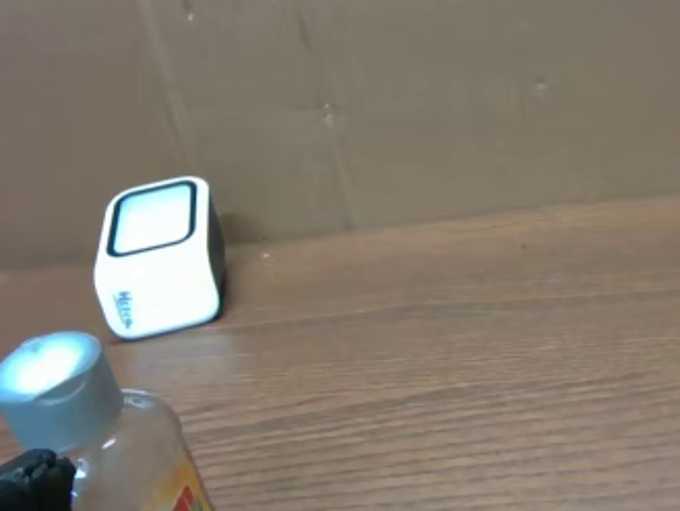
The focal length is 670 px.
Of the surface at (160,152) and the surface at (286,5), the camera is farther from the surface at (160,152).
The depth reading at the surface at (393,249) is 59.9 cm.
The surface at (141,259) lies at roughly 54.6 cm from the camera.
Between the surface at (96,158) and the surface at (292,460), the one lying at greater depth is the surface at (96,158).
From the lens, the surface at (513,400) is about 38.1 cm away.
